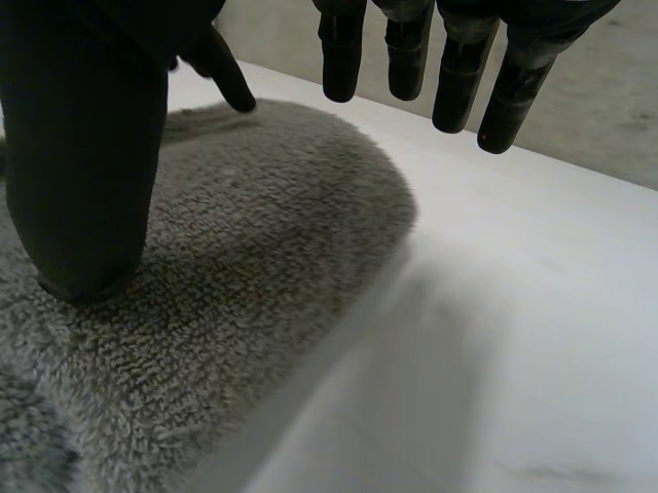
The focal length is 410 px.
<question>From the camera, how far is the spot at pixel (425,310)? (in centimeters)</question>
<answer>21.3 cm</answer>
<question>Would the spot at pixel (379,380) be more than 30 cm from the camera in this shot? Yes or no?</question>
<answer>no</answer>
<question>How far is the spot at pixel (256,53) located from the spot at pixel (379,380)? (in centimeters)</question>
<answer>80.6 cm</answer>
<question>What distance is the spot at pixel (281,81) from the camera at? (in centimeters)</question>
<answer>71.4 cm</answer>
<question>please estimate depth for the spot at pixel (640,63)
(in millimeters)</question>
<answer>476 mm</answer>
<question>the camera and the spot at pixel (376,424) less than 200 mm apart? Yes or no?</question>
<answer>yes</answer>
